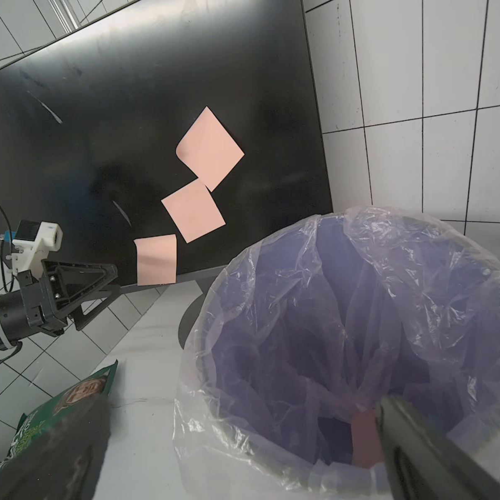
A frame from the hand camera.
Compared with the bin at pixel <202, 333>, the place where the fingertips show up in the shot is lower.
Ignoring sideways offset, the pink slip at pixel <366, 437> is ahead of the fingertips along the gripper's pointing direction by 14 cm.
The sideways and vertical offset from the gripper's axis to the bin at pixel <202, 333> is 4 cm to the left and 10 cm down.
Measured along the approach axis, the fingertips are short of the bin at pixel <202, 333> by 14 cm.
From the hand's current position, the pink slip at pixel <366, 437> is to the right.
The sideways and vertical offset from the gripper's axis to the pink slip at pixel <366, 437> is 14 cm to the right and 24 cm down.
